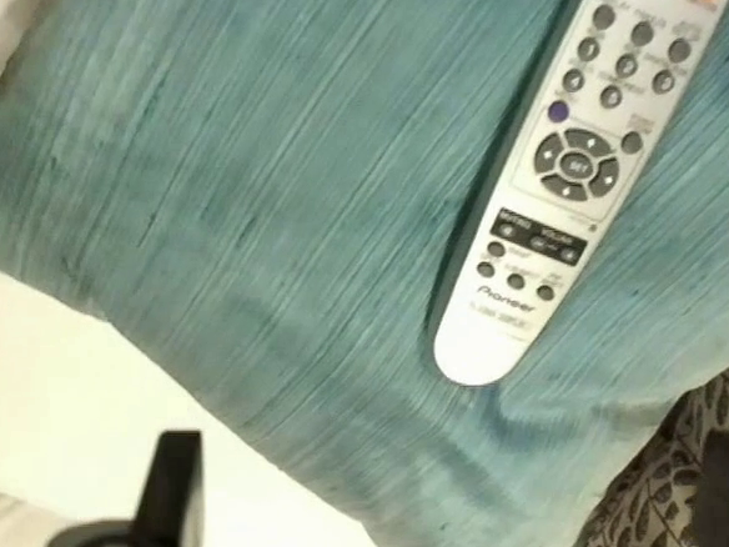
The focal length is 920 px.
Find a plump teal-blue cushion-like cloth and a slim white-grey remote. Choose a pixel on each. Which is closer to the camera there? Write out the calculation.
Plump teal-blue cushion-like cloth: pixel (209, 169), depth ≈ 34.1 cm
Slim white-grey remote: pixel (602, 96), depth ≈ 30.0 cm
Compare the depths: 30.0 < 34.1
Answer: slim white-grey remote
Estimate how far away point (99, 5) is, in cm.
33.1
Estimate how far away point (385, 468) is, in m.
0.39
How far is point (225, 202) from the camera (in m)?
0.34
